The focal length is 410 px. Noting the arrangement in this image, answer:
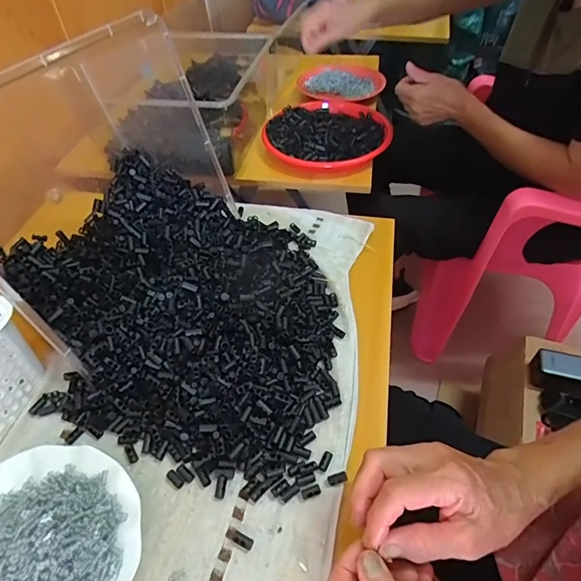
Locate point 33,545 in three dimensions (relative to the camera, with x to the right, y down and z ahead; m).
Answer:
(-0.202, 0.201, 0.327)

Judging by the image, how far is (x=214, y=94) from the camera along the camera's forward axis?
0.916 m

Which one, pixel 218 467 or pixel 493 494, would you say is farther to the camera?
pixel 218 467

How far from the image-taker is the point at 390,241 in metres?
0.623

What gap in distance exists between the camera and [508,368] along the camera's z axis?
853 millimetres

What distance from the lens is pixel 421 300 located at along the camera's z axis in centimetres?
105.0

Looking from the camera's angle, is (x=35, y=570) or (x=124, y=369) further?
(x=124, y=369)

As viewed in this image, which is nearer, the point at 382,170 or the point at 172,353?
the point at 172,353

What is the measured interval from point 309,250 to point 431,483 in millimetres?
373

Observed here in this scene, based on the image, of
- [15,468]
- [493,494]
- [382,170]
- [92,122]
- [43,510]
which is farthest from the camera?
[382,170]

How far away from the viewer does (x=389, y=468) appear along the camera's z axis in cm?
31.4

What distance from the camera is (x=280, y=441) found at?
16.38 inches

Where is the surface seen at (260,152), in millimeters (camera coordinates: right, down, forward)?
(-55, -257, 772)

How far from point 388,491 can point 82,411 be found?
33.0 cm

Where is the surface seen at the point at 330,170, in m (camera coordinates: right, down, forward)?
(0.070, -0.208, 0.717)

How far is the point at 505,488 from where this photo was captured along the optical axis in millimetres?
304

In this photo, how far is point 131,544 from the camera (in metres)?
0.357

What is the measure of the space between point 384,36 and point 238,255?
96.9cm

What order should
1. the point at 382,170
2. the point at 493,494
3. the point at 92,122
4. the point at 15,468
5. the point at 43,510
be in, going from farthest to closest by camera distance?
the point at 382,170 → the point at 92,122 → the point at 15,468 → the point at 43,510 → the point at 493,494

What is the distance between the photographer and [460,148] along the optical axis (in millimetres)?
804

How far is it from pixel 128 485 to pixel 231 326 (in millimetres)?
187

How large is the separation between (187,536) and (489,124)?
2.369 feet

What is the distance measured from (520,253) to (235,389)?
0.623m
